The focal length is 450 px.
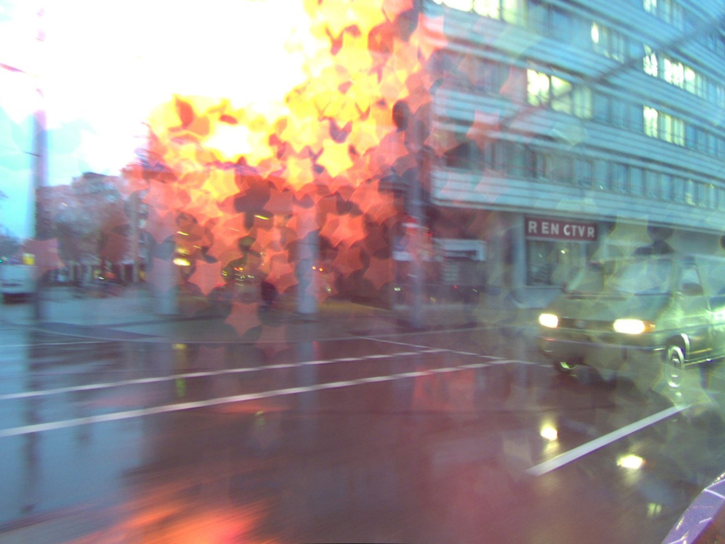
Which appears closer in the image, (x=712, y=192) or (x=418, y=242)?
(x=418, y=242)

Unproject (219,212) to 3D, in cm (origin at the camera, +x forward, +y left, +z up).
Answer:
(1815, 583, 231)

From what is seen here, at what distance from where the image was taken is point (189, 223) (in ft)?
71.4

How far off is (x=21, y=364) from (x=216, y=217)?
12386 mm

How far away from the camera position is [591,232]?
2353cm

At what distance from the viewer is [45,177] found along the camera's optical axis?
16.3 meters

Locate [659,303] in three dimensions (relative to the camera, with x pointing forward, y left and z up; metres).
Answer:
(6.21, -4.06, -0.42)

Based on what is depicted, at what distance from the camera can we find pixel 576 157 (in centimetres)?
2153

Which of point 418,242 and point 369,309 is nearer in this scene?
point 418,242

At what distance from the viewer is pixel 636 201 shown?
77.0 ft

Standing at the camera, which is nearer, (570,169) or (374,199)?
(374,199)

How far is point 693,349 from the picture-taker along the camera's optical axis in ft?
21.4

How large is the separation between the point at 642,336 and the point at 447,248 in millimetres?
14740

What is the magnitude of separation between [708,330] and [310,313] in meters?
12.8

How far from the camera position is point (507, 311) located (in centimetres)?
1890

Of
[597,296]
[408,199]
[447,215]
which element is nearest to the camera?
[597,296]

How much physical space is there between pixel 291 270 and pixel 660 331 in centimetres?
1816

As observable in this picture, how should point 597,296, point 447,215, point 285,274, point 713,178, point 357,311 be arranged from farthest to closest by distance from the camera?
point 713,178 → point 285,274 → point 447,215 → point 357,311 → point 597,296

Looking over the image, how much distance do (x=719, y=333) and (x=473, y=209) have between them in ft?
43.7

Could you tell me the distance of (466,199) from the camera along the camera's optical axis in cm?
1855

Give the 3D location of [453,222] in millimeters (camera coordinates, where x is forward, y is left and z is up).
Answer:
(20821, -4184, 2190)

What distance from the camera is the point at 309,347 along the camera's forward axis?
17.4 meters

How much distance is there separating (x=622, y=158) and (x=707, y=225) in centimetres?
930
